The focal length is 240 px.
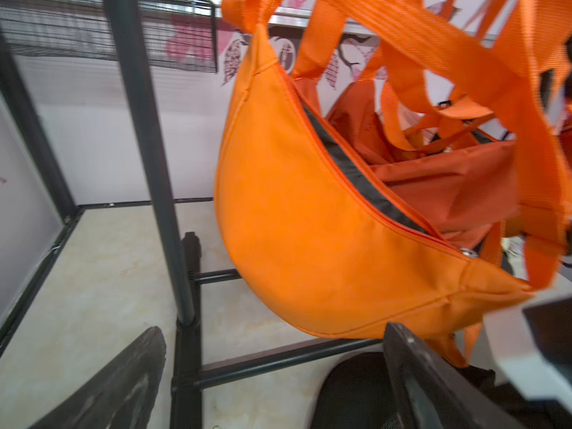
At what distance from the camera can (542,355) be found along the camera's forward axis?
13.4 centimetres

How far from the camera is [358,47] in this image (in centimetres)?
60.8

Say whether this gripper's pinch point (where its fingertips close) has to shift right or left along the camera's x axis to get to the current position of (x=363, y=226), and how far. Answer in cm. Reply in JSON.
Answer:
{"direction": "right", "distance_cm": 6.8}

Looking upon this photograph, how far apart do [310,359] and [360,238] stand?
24.4 centimetres

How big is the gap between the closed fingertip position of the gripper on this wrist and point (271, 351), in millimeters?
311

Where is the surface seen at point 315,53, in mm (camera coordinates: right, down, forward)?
(32, -165, 258)

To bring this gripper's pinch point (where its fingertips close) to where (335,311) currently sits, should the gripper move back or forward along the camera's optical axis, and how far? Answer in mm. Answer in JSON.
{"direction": "forward", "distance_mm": 125}

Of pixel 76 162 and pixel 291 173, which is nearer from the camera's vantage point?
pixel 291 173

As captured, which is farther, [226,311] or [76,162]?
[76,162]

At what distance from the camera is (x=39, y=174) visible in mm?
483

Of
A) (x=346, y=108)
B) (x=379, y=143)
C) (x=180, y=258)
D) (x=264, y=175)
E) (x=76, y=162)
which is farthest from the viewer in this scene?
(x=76, y=162)

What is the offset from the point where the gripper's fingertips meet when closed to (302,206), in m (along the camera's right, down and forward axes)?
(0.020, -0.055, 0.120)

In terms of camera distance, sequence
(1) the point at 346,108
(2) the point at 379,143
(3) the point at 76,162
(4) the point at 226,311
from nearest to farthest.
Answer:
(1) the point at 346,108 < (2) the point at 379,143 < (4) the point at 226,311 < (3) the point at 76,162

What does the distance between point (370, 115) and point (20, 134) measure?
2.127 ft

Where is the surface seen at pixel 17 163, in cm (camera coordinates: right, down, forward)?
(-52.3, -9.2, 42.9)

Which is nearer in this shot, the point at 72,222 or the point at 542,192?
the point at 542,192

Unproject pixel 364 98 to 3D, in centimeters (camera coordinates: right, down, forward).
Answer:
(10.3, -14.4, 31.9)

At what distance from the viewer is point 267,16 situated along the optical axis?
19.5 centimetres

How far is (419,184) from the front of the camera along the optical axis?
250 millimetres

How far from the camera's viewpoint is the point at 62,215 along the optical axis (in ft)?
1.787

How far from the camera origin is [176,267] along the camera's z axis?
0.933 feet

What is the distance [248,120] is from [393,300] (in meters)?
0.190

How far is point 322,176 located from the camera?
0.206 meters

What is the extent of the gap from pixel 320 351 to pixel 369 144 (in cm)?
29.3

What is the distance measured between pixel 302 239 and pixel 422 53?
0.160 metres

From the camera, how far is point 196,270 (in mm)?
430

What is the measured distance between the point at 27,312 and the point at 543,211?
24.64 inches
